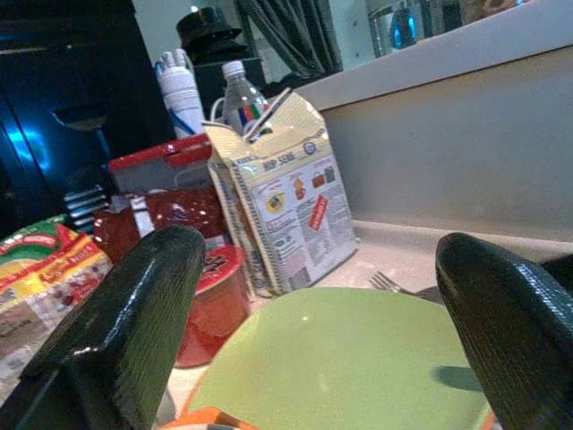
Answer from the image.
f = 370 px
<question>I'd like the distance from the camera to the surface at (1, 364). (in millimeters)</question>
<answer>About 352 millimeters.</answer>
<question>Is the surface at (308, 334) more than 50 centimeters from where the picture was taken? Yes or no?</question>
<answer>no</answer>
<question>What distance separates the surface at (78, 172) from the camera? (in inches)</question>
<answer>20.1 inches.</answer>
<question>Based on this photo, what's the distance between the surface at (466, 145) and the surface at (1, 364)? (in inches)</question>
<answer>Roughly 19.8 inches.</answer>
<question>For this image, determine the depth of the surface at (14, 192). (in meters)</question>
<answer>Roughly 0.480 meters.</answer>
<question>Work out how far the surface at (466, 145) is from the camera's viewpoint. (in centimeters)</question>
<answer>Roughly 36.2 centimeters.</answer>
